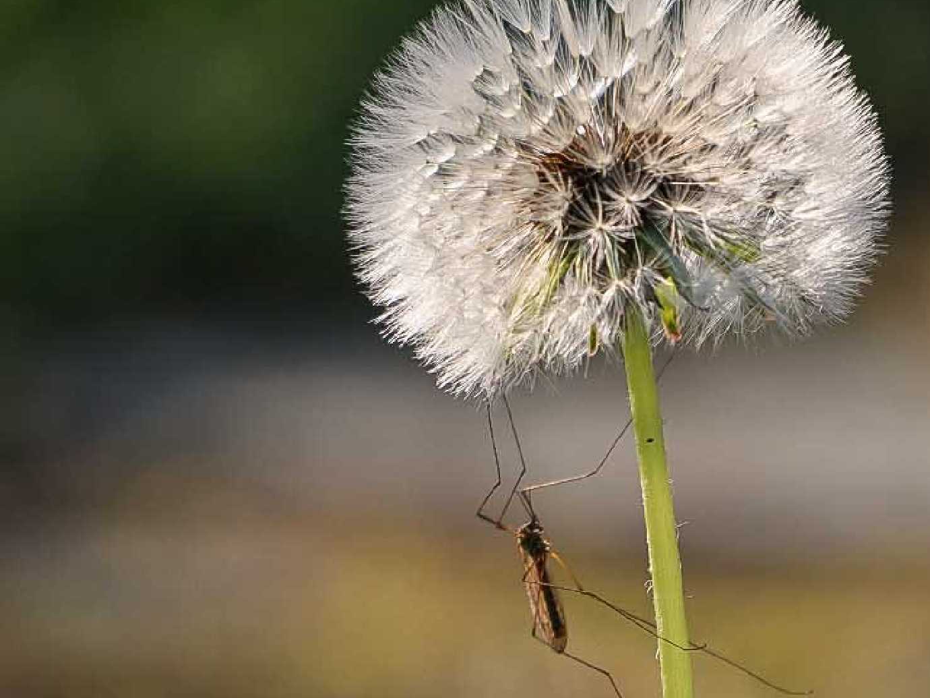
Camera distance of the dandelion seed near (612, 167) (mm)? 244 mm.
